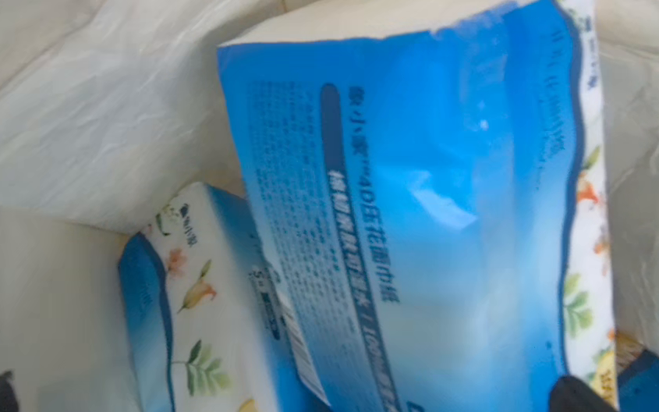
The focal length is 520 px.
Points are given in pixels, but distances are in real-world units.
The estimated distance from point (276, 313) to point (241, 369) is 24 millimetres.
The distance of point (409, 94) from point (362, 356) is about 77 millimetres.
Going straight from point (288, 250) to point (123, 90) covers 74 millimetres.
Of the two, point (123, 90) and point (60, 221), the farther is point (60, 221).
Measured from the camera, point (241, 369) is 208 millimetres away.
